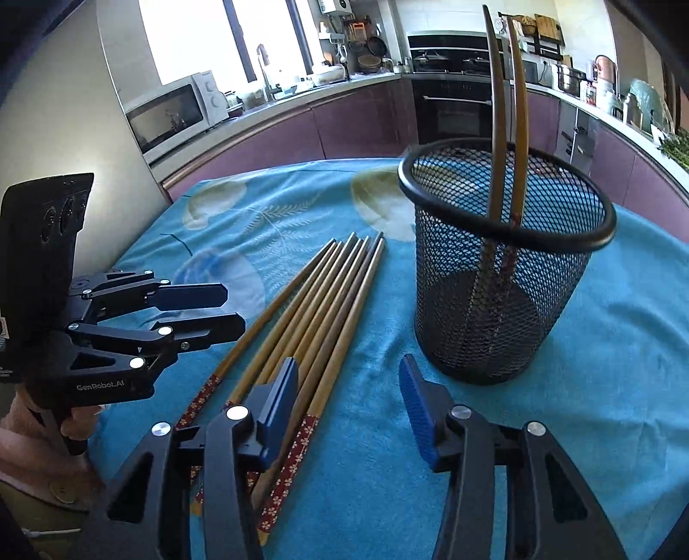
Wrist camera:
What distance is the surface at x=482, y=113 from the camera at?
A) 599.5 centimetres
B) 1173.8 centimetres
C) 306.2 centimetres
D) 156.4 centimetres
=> D
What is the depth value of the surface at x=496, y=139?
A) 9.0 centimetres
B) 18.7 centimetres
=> A
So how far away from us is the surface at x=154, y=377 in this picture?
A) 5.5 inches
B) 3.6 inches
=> B
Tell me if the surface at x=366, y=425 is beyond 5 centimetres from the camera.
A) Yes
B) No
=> A
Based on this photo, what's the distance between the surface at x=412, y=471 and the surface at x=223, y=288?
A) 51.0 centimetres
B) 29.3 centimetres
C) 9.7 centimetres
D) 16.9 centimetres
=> D
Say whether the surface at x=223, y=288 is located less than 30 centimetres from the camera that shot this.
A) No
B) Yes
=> B
